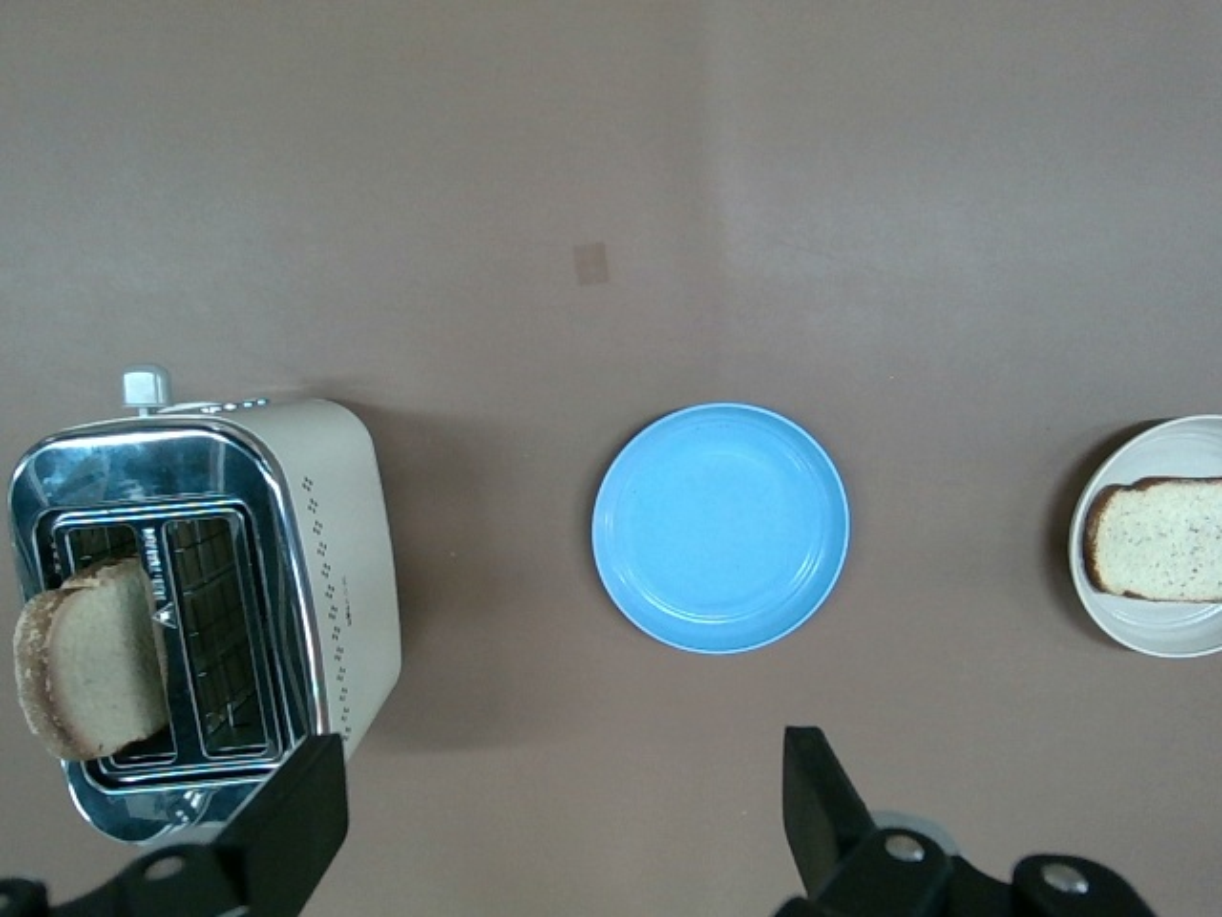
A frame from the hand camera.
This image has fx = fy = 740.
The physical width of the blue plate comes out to 19.9 centimeters.
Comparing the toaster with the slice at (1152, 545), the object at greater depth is the slice.
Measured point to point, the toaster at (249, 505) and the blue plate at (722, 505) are 33.7 centimeters apart.
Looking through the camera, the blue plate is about 58.2 centimeters away.
